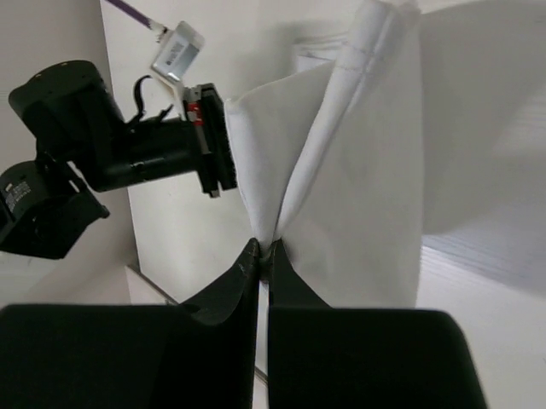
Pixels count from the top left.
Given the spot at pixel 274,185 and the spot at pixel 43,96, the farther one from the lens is the spot at pixel 43,96.
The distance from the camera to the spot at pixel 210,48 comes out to 416 mm.
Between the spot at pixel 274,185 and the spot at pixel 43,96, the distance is 216 mm.
